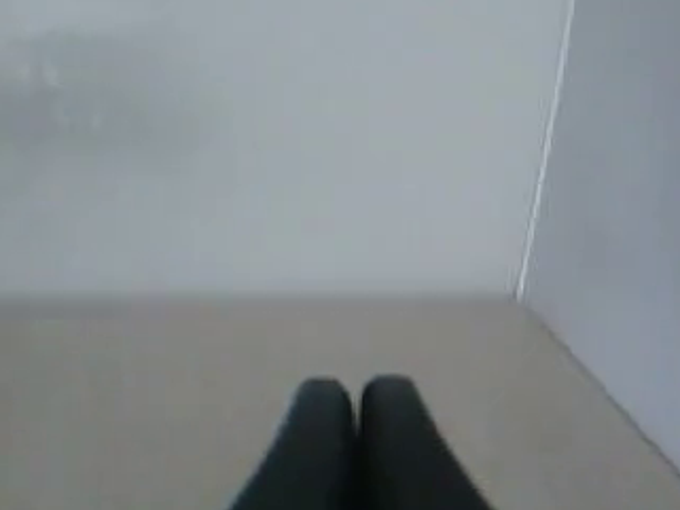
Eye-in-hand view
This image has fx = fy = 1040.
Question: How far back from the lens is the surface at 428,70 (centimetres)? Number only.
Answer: 86.1

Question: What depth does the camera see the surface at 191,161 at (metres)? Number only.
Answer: 0.846

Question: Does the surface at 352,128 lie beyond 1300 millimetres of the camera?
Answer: no

